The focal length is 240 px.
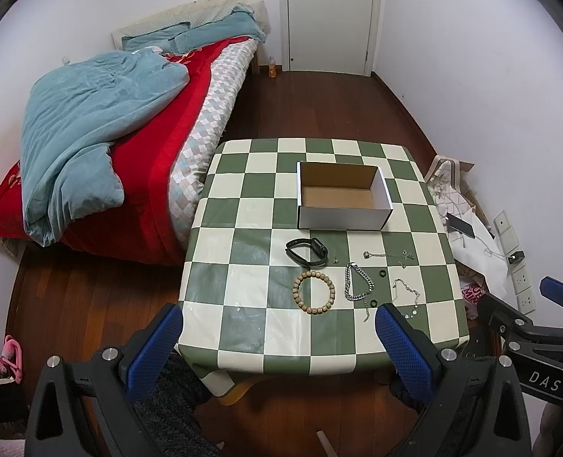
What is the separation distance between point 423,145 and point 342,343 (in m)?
1.516

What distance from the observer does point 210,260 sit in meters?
0.434

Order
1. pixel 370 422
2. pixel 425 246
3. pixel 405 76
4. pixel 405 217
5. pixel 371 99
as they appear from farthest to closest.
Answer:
1. pixel 371 99
2. pixel 405 76
3. pixel 370 422
4. pixel 405 217
5. pixel 425 246

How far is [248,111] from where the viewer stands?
1.559 meters

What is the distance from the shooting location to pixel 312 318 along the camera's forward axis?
37.1cm

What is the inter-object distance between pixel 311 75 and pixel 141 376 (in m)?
2.526

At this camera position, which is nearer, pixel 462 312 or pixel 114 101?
pixel 462 312

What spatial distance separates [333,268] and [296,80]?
2072mm

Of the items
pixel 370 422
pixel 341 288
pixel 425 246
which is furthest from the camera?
pixel 370 422

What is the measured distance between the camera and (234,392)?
0.399 metres

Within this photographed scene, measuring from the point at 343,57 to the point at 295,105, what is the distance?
39.80 inches

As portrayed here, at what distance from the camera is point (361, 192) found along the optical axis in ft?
1.699

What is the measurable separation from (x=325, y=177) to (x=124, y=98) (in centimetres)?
76.4

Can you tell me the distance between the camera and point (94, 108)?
52.5 centimetres

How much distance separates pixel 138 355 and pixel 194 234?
0.426m

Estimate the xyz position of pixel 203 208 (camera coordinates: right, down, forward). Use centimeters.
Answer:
(-17.4, -4.6, 50.4)

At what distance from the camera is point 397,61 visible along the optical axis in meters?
1.412

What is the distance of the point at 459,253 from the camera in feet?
2.180

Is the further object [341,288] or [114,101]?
[114,101]

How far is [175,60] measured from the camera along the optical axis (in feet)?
4.046

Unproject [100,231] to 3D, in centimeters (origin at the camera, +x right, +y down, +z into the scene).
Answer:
(-58.3, 0.6, 59.1)

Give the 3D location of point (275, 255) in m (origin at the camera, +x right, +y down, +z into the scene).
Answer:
(-0.012, 0.051, 0.438)
